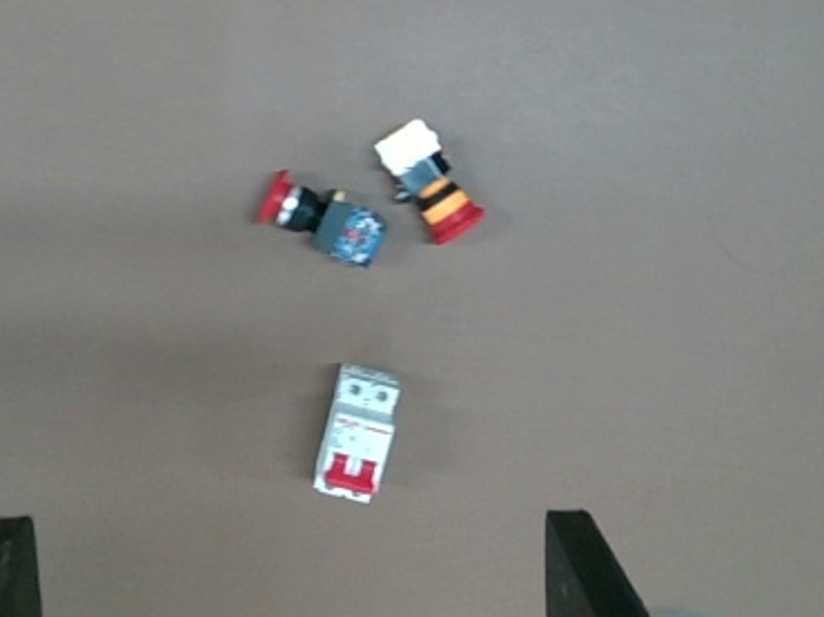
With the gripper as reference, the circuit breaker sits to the right.
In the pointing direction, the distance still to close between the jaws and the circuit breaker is 346 mm.
